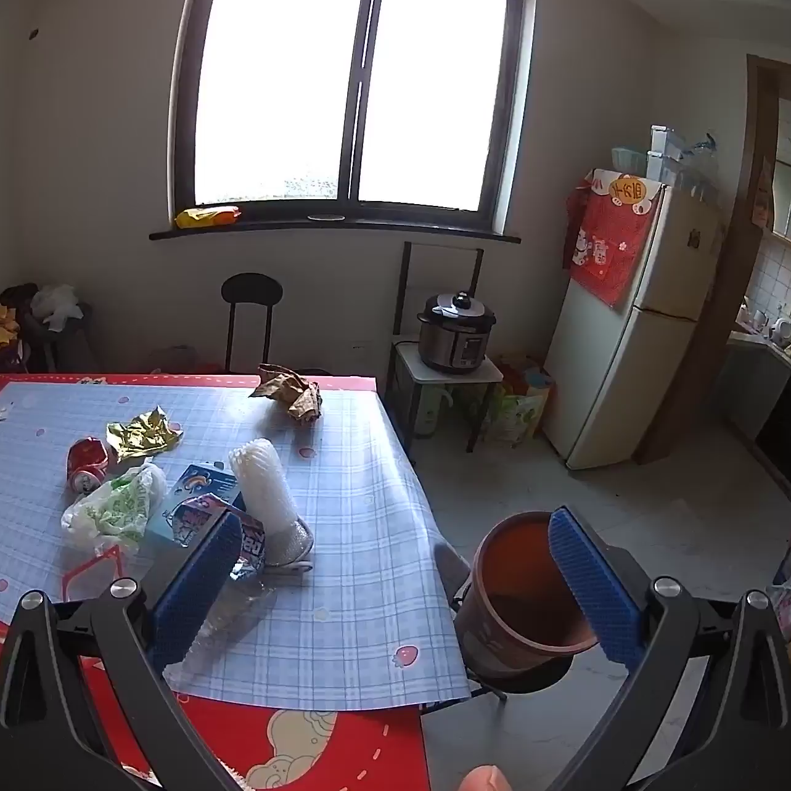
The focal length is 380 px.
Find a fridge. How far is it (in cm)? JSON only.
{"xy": [614, 360], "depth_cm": 137.3}
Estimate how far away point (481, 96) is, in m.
1.30
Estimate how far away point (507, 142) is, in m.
1.40
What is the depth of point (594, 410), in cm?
151.5
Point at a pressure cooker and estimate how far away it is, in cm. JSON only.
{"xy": [457, 324], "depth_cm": 135.1}
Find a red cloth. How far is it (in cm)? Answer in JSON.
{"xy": [618, 216], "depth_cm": 122.8}
